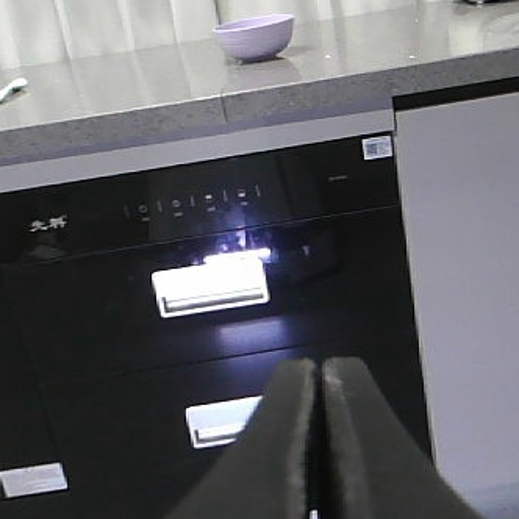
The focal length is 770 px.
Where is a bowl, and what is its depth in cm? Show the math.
Pixel: (250, 39)
Edges: (220, 45), (290, 33)
Apparent size = √((290 - 220)² + (45 - 33)²) = 71 px
Physical size ≈ 11.3 cm
Depth = focal length · physical size / apparent size = 770 · 11.3 / 71 = 122.5 cm
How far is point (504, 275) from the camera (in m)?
1.15
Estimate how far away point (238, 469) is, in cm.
8.4
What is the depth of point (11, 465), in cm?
124.8
